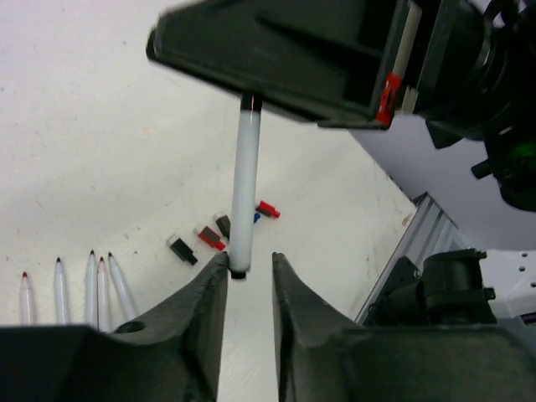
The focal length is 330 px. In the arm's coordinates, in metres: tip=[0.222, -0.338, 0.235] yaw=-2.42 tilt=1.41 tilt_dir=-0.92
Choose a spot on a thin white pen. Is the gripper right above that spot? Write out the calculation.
Thin white pen: pixel (60, 282)
Spot straight below the gripper: (159, 335)
Error right in the image ≈ -0.096 m
Error up in the image ≈ 0.036 m
Image right, in the arm's axes = (cos(yaw), sin(yaw)) = (cos(-2.42), sin(-2.42)) = (-0.751, -0.661)
Image up, in the arm's axes = (-sin(yaw), cos(yaw)) = (0.661, -0.751)
Move = error right * image right + error up * image up = -0.096 * (-0.751, -0.661) + 0.036 * (0.661, -0.751) = (0.096, 0.036) m
Target = tip + move = (0.222, -0.338) + (0.096, 0.036) = (0.318, -0.302) m
Distance to move = sqrt(0.096^2 + 0.036^2) = 0.103 m
Lined up (within 0.02 m)? 0.103 >= 0.02, so no
